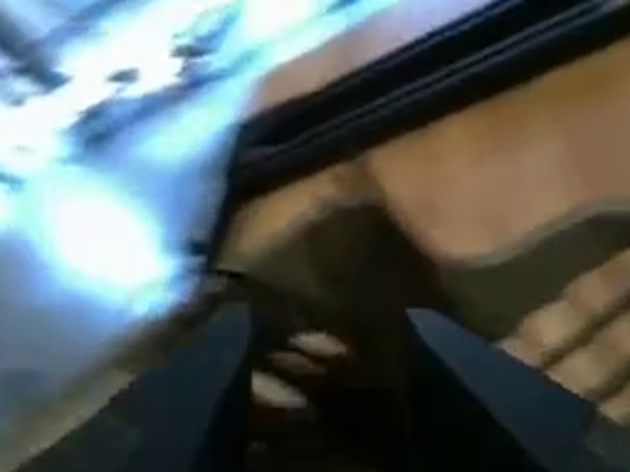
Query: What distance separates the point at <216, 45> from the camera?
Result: About 3010 millimetres.
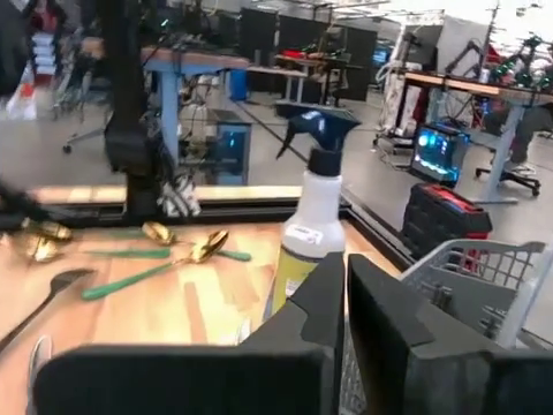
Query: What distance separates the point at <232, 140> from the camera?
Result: About 2637 millimetres.
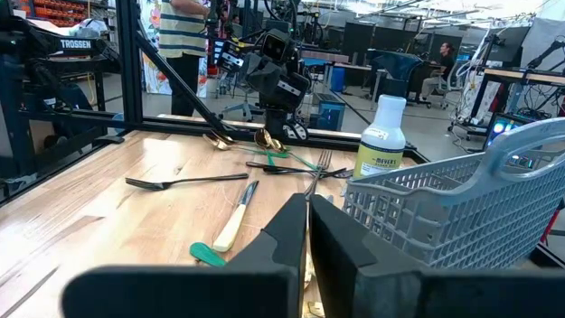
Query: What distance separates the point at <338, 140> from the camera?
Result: About 806 millimetres.
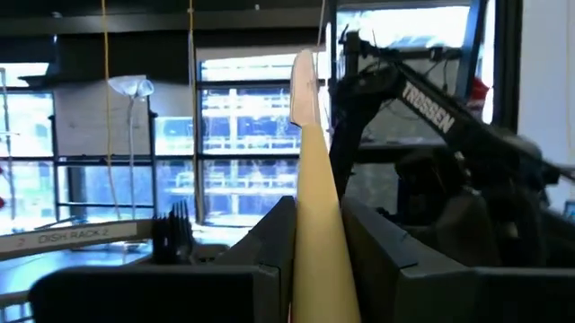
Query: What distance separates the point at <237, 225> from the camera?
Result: About 3325 millimetres.
